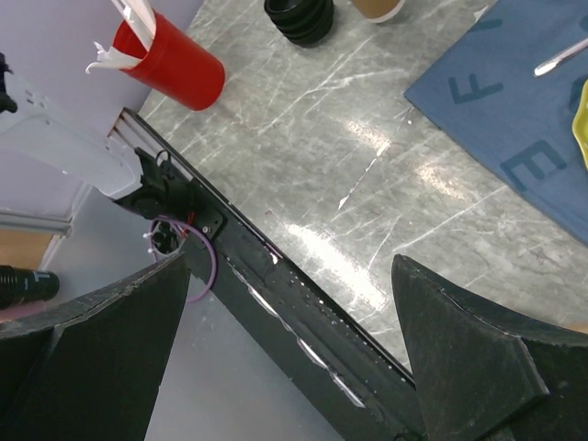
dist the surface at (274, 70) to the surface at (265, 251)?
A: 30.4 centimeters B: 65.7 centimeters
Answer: A
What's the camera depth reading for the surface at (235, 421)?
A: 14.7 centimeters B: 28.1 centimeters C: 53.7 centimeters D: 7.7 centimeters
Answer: C
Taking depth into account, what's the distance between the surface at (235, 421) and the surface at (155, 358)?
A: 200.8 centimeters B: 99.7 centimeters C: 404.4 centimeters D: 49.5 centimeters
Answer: D
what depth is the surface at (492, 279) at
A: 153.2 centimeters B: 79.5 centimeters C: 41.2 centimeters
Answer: C
